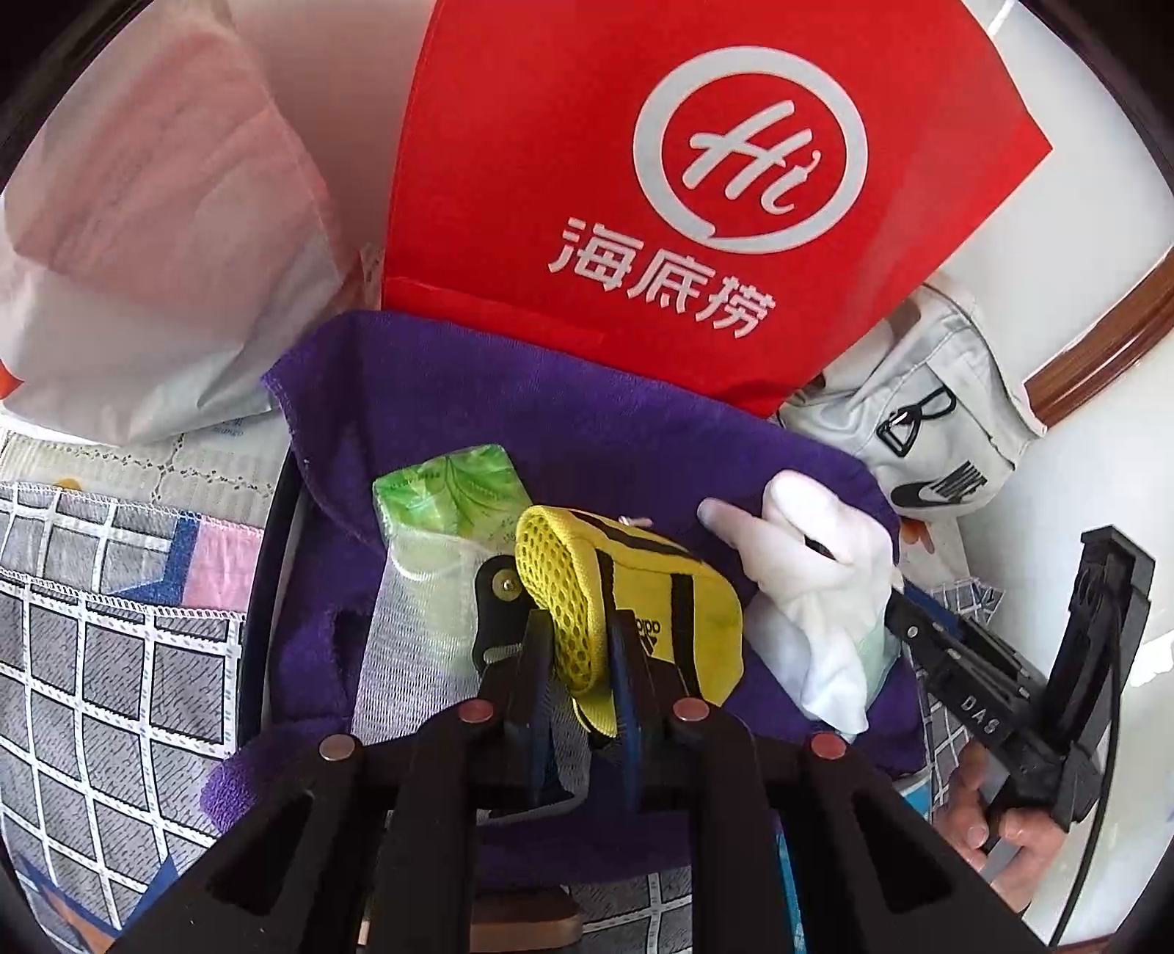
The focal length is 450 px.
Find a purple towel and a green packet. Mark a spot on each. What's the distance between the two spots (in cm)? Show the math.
Purple towel: pixel (376, 395), depth ≈ 17.2 cm
Green packet: pixel (470, 494), depth ≈ 15.8 cm
Offset in the image plane ≈ 6.3 cm
Depth offset = 17.2 − 15.8 = 1.4 cm
Distance = √(offset in the image plane² + depth offset²) = √(6.3² + 1.4²) = 6.5 cm
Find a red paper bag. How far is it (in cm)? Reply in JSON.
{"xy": [690, 194], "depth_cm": 12.4}
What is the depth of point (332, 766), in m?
0.060
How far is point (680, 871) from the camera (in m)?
0.154
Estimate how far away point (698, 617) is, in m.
0.170
